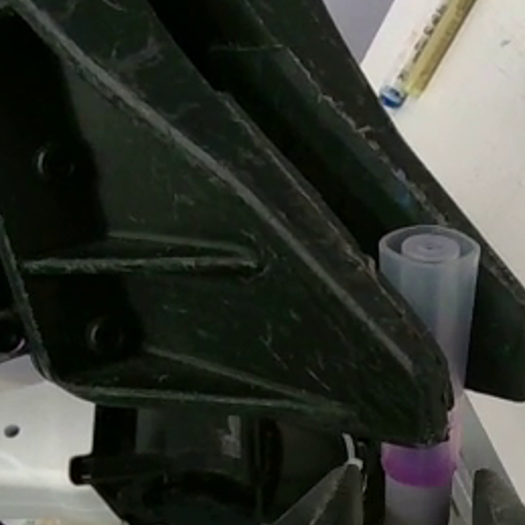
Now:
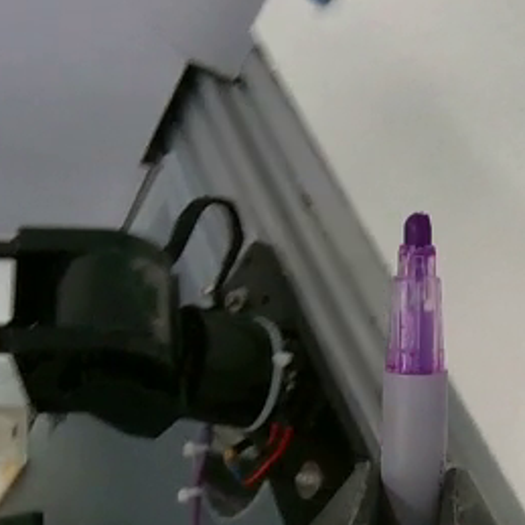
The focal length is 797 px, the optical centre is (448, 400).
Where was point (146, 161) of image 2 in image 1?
hidden
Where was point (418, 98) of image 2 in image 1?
[487, 207]
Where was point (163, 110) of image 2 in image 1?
hidden
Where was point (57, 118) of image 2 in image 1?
hidden
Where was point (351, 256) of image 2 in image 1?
hidden
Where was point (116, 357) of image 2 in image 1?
[196, 477]
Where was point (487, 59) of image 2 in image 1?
out of view
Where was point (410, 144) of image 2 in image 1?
hidden
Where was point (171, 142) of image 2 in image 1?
hidden
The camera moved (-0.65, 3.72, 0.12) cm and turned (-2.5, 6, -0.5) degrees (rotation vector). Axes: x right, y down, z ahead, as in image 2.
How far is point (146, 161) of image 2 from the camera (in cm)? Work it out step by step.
Match in image 1: hidden, so can't triangulate
Estimated depth ≈ 66.9 cm
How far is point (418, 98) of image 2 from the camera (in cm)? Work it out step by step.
Match in image 1: (487, 207)
Lens distortion: small
Without the rotation = (487, 207) rotated by (2.5, -6, 0.5) degrees = (405, 170)
Shift in y = 170 - 98 = 72 px
Pixels from centre = 170 - 400 = -230 px
Depth = (focal length × move down - pixels from centre × move ahead) / shift = (797 × 3.72 - (-230) × 0.12) / 72 = (2964.84 - (-27.6)) / 72 = 2992.44 / 72 = 41.6 cm
